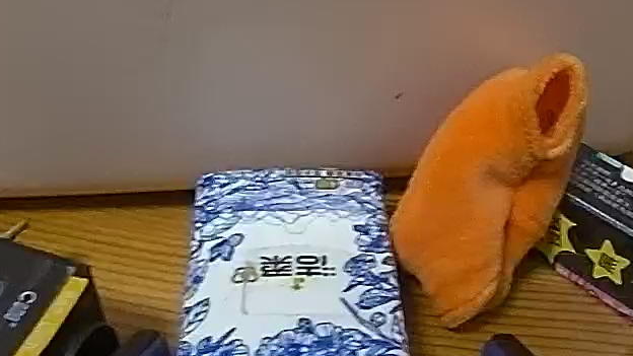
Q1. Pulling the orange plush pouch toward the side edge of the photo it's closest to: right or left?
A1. right

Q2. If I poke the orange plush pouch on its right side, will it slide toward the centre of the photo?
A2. yes

